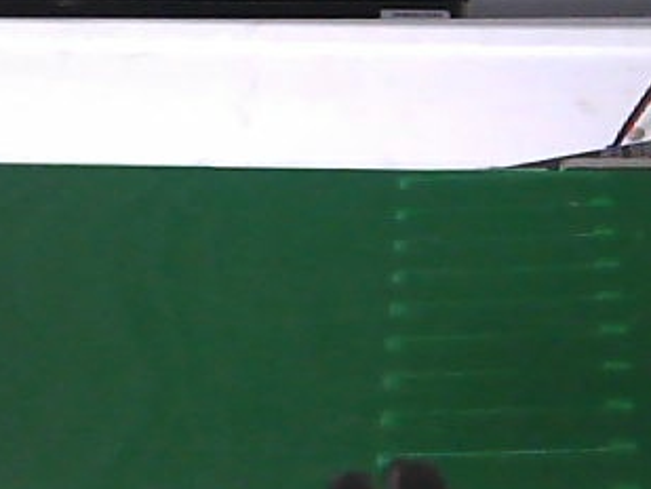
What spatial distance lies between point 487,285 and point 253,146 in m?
0.19

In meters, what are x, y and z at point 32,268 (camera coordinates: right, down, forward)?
(-0.106, 0.009, 0.384)

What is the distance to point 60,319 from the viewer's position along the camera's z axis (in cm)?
36.8

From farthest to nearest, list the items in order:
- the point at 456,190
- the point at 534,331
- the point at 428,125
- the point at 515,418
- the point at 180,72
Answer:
the point at 180,72 > the point at 428,125 > the point at 456,190 > the point at 534,331 > the point at 515,418

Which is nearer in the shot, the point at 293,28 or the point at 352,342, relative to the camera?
the point at 352,342

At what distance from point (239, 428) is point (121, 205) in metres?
0.11

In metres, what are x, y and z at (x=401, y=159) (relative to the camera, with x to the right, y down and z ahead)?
(0.037, -0.041, 0.502)

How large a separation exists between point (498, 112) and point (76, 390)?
0.27 m

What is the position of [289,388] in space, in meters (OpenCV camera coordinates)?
(-0.012, 0.047, 0.341)

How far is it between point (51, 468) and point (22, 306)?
68mm

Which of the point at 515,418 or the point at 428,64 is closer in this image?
the point at 515,418

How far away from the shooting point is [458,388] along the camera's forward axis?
335 mm

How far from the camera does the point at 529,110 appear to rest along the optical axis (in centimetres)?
51.6

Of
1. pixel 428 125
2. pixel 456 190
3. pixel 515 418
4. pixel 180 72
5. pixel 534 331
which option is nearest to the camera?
pixel 515 418

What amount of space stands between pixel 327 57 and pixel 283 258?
0.678 feet

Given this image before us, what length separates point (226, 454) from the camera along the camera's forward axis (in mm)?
327

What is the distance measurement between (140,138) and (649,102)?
0.25 m

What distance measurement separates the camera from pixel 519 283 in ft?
1.18

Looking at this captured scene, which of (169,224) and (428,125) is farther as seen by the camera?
(428,125)

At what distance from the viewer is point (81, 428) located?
0.34 metres

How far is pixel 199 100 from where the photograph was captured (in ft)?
1.78

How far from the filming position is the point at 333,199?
395 mm

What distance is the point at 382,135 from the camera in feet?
1.69
